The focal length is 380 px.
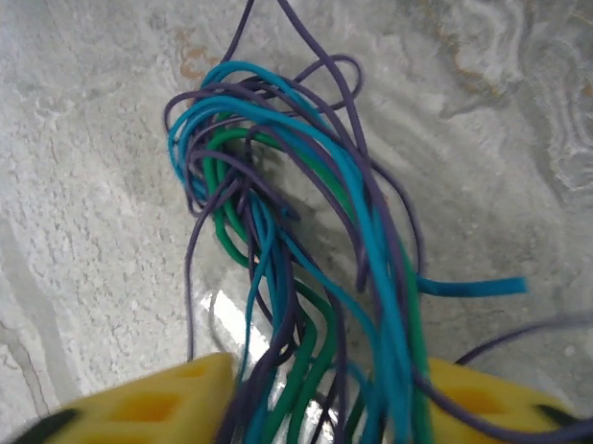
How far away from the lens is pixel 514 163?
0.103 meters

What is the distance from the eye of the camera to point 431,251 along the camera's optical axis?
10.8cm

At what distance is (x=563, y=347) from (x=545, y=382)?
0.035 feet

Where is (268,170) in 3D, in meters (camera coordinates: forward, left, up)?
(0.123, 0.009, 0.017)

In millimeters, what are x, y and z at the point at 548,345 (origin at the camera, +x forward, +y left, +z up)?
(99, -68, -34)

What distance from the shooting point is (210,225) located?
12.8 centimetres

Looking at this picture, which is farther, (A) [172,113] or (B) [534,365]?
(A) [172,113]

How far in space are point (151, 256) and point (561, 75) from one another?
0.139m

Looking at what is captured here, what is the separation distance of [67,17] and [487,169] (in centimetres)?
16.3

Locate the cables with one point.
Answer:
(310, 235)

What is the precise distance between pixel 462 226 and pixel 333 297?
0.043 metres

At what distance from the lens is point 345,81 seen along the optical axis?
11.3 cm

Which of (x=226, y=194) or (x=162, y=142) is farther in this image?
(x=162, y=142)

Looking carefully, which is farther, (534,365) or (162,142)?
(162,142)

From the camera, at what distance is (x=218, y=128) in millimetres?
113

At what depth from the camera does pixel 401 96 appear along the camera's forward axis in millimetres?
112

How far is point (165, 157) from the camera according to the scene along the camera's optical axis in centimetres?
13.4

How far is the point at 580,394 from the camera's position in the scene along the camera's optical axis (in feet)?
0.318
